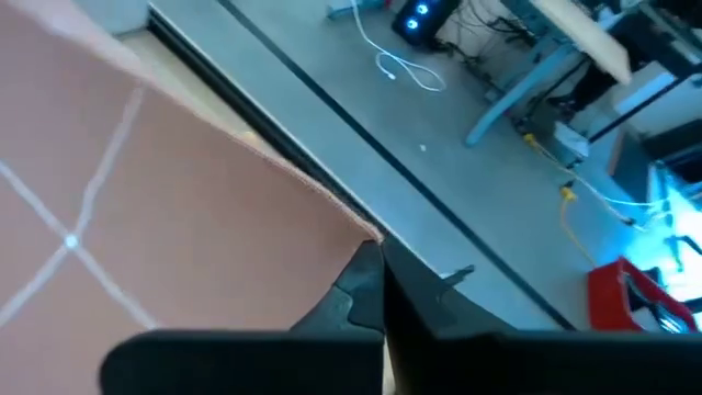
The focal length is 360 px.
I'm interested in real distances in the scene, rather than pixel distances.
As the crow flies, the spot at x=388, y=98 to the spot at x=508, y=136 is 110 cm.
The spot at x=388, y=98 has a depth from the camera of 219 cm.
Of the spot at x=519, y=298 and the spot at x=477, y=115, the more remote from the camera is the spot at x=477, y=115.
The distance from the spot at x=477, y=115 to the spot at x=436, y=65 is 52 cm.
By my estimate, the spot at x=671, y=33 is 234 cm from the camera.
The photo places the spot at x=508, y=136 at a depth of 269 cm.
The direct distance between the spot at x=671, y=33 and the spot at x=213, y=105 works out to 313 cm.
